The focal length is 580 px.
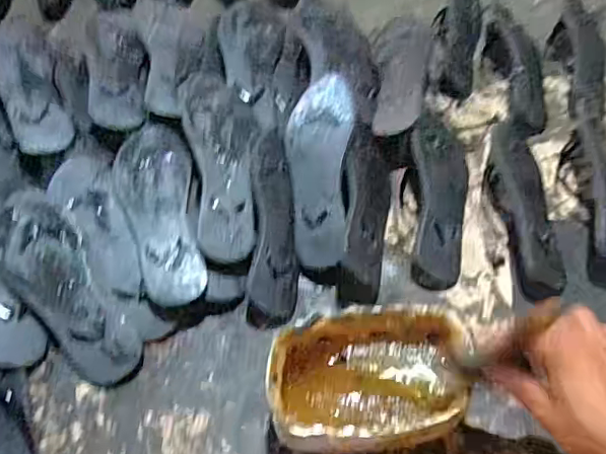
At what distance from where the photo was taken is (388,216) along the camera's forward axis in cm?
73.0

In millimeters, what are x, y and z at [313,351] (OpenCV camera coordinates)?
(11, 129, 602)

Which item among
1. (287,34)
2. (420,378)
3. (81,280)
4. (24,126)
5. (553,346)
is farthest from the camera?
(287,34)

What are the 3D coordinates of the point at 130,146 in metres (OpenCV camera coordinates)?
(-0.212, -0.099, 0.722)

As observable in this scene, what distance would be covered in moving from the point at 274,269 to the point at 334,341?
0.381 ft

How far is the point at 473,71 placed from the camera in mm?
851

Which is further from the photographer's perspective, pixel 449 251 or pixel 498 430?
pixel 449 251

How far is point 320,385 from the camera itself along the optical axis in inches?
23.43

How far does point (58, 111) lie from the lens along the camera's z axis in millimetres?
744

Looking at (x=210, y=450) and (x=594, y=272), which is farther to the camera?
(x=594, y=272)

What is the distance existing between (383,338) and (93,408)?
1.024ft

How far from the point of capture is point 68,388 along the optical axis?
623 millimetres

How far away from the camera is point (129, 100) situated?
2.476 ft

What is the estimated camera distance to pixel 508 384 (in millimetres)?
453

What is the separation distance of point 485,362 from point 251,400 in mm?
264

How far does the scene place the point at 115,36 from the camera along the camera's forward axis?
81.4 cm

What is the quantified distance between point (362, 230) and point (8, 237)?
0.394 metres

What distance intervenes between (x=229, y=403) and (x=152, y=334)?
115 millimetres

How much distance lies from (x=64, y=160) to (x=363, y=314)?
0.408 metres

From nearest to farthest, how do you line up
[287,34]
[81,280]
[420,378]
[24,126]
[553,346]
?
1. [553,346]
2. [420,378]
3. [81,280]
4. [24,126]
5. [287,34]

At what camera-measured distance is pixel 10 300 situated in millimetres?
636

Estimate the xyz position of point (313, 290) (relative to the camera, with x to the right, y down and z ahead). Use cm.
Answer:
(1.2, 7.5, 68.5)

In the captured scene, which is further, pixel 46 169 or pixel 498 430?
pixel 46 169
